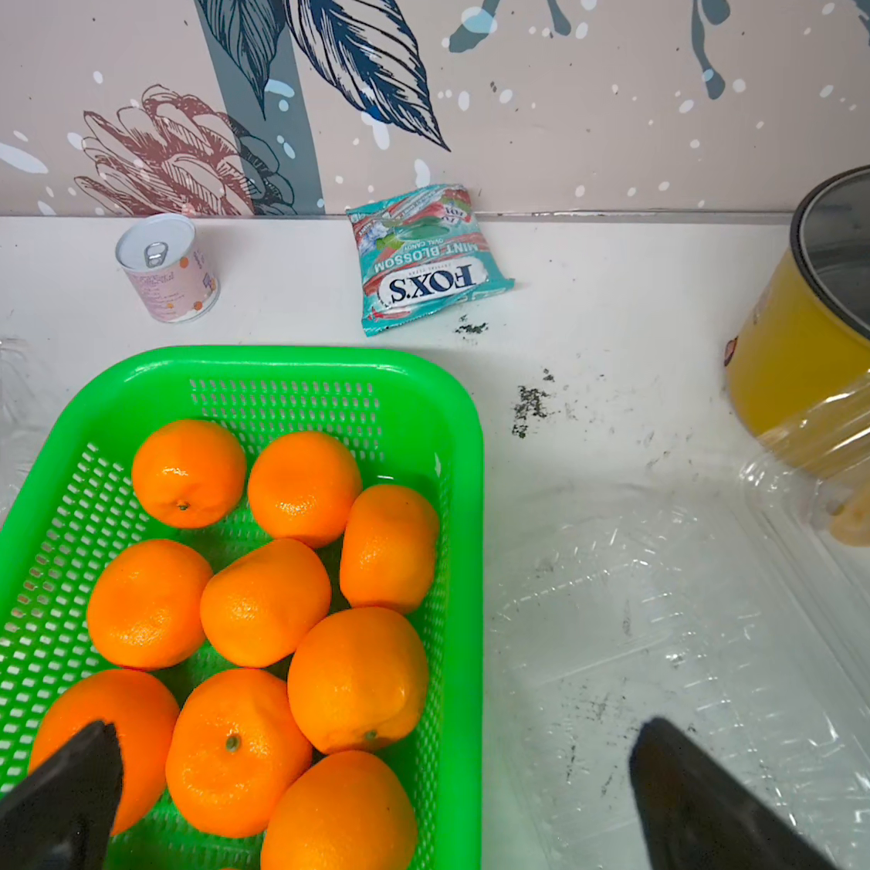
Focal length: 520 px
Q1. lateral delta fingertips to the green tray at pixel column 280, row 361
Give it in inches. Answer in a sentence.
A1. The arm's lateral step to align the jaws with the green tray at pixel column 280, row 361 is 2.6 inches to the left.

Q2. Distance of the green tray at pixel column 280, row 361 from the lens? Give it in inches. Answer in a sentence.
A2. The green tray at pixel column 280, row 361 is at a depth of 13.4 inches.

